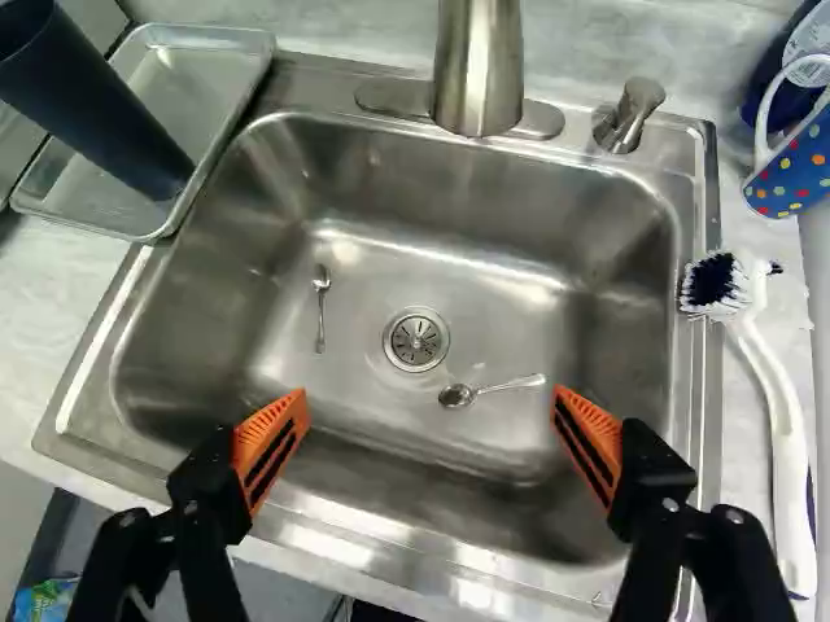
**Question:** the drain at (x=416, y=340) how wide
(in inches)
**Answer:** approx. 4.6 in

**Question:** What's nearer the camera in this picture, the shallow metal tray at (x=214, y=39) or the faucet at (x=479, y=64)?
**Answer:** the faucet

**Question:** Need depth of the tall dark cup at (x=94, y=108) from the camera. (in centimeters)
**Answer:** approx. 25.4 cm

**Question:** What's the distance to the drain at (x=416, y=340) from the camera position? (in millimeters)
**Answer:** approx. 541 mm

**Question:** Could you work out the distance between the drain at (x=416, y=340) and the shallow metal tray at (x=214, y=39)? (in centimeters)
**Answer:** approx. 52.6 cm

